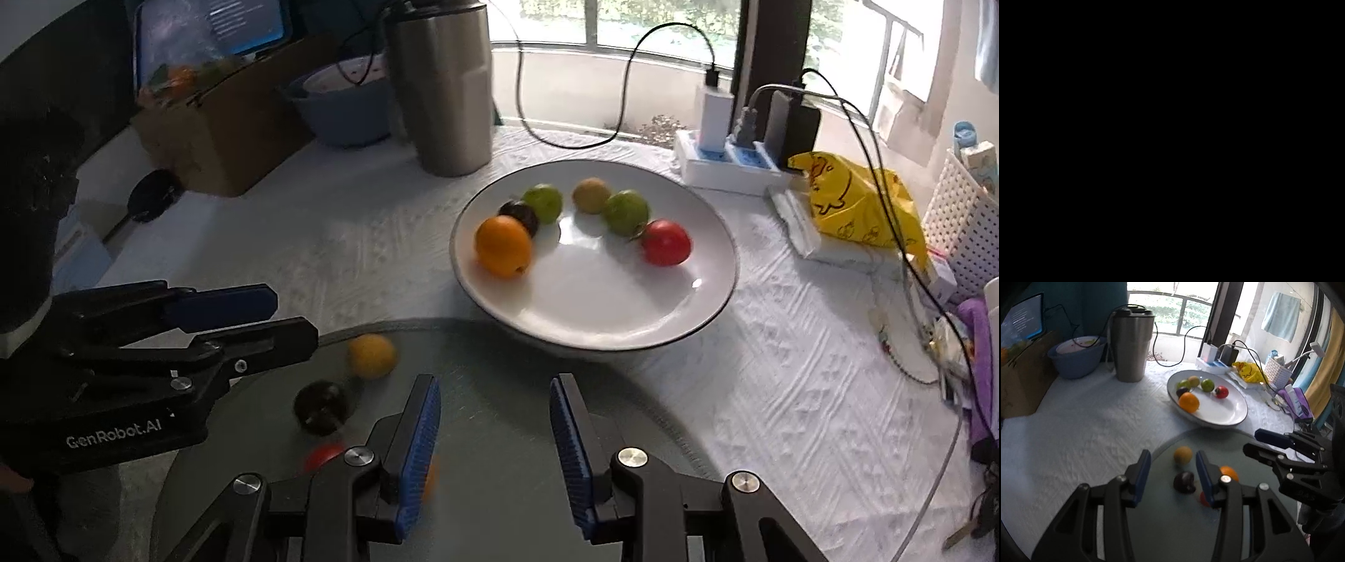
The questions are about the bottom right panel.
the grey mat at (1164, 519) depth value - 12 centimetres.
depth to the point at (1207, 417) - 24 centimetres.
the grey mat at (1164, 519) ↔ the point at (1175, 444) distance - 11 centimetres.
